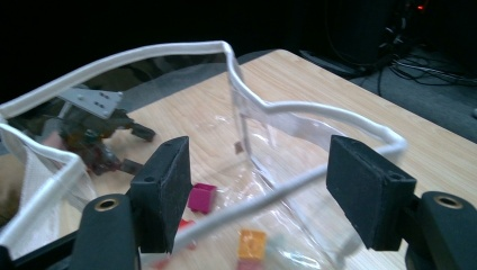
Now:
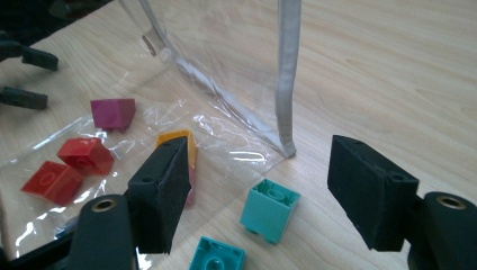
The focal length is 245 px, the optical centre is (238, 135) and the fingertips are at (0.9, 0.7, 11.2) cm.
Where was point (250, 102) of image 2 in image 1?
[312, 214]
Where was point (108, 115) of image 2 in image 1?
[200, 201]
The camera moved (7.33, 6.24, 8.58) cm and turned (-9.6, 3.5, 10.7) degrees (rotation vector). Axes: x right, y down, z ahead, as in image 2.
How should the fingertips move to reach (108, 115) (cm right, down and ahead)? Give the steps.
Match in image 1: (200, 201)
Lens distortion: small
With the camera's turn undone = (200, 201) rotated by (9.6, -3.5, -10.7) degrees = (195, 166)
Disparity in x = 195 − 108 = 87 px
Pixels from centre = 195 − 238 = -43 px
Depth = (focal length × move right − pixels from centre × move ahead) / disparity = (245 × 7.33 − (-43) × 8.58) / 87 = (1795.85 − (-368.94)) / 87 = 2164.79 / 87 = 24.9 cm
Right of the camera = (x − centre x) × depth / focal length = (108 − 238) × 24.9 / 245 = -13.2 cm
Down from the camera = (y − centre y) × depth / focal length = (115 − 135) × 24.9 / 245 = -2.0 cm
Offset = (right, down, depth) − fingertips = (-13.2, -2.0, 24.9) − (0.9, 0.7, 11.2) = (-14.1, -2.7, 13.7) cm
Between the fingers? no
